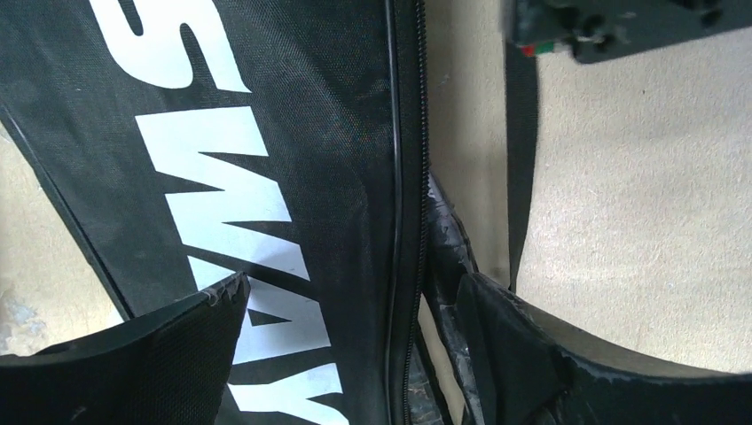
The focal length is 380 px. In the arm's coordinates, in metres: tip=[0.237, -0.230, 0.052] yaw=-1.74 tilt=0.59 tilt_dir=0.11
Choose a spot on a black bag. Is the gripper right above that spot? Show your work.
Black bag: at (215, 119)
Going straight down, the gripper lands at: (362, 278)
Offset right in the image ≈ -0.050 m
Offset up in the image ≈ 0.060 m
Image right, in the arm's axes = (cos(yaw), sin(yaw)) = (cos(-1.74), sin(-1.74)) = (-0.168, -0.986)
Image up, in the arm's axes = (-sin(yaw), cos(yaw)) = (0.986, -0.168)
Move = offset right * image right + offset up * image up = -0.050 * (-0.168, -0.986) + 0.060 * (0.986, -0.168) = (0.068, 0.039) m
Goal = tip + move = (0.237, -0.230) + (0.068, 0.039) = (0.305, -0.191) m
Length of the move = sqrt(0.068^2 + 0.039^2) = 0.078 m
Lined up (within 0.02 m)? 0.078 >= 0.02, so no
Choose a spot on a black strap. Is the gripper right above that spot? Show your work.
Black strap: at (520, 66)
Going straight down, the gripper lands at: (362, 278)
Offset right in the image ≈ 0.057 m
Offset up in the image ≈ 0.081 m
Image right, in the arm's axes = (cos(yaw), sin(yaw)) = (cos(-1.74), sin(-1.74)) = (-0.168, -0.986)
Image up, in the arm's axes = (-sin(yaw), cos(yaw)) = (0.986, -0.168)
Move = offset right * image right + offset up * image up = 0.057 * (-0.168, -0.986) + 0.081 * (0.986, -0.168) = (0.070, -0.070) m
Goal = tip + move = (0.237, -0.230) + (0.070, -0.070) = (0.307, -0.300) m
Length of the move = sqrt(0.070^2 + (-0.070)^2) = 0.099 m
Lined up (within 0.02 m)? 0.099 >= 0.02, so no
